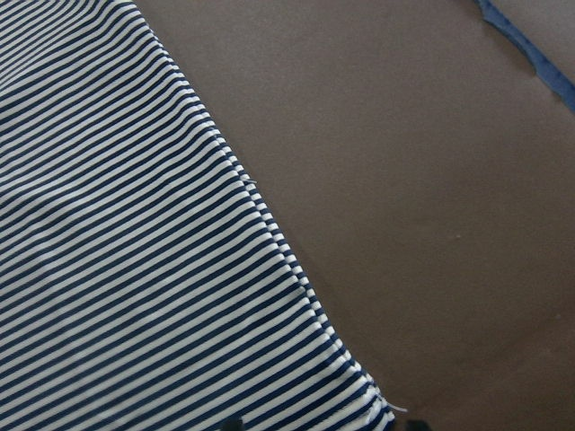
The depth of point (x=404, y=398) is 185 millimetres.
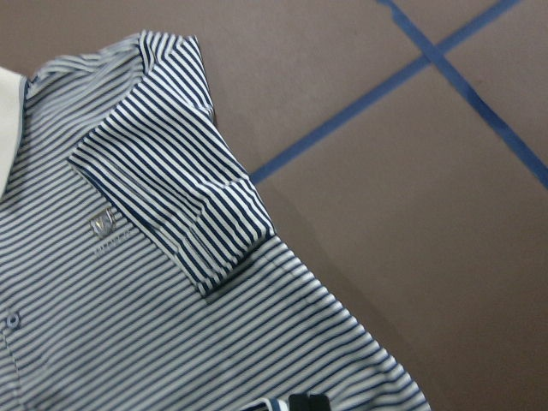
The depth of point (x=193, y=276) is 277 millimetres.
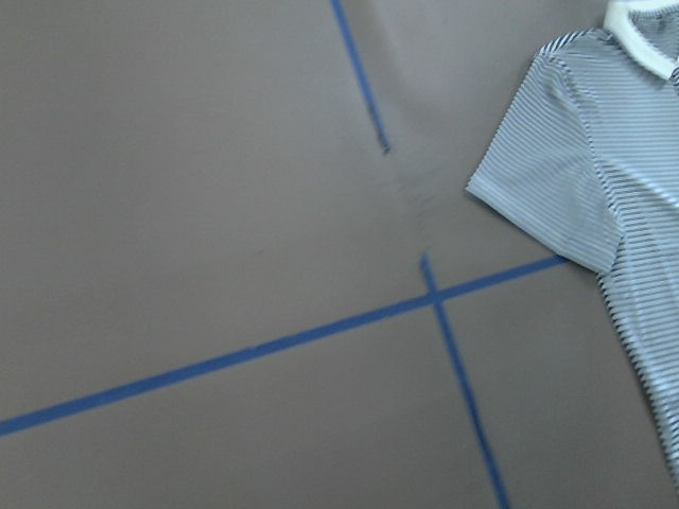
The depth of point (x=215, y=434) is 367 millimetres.
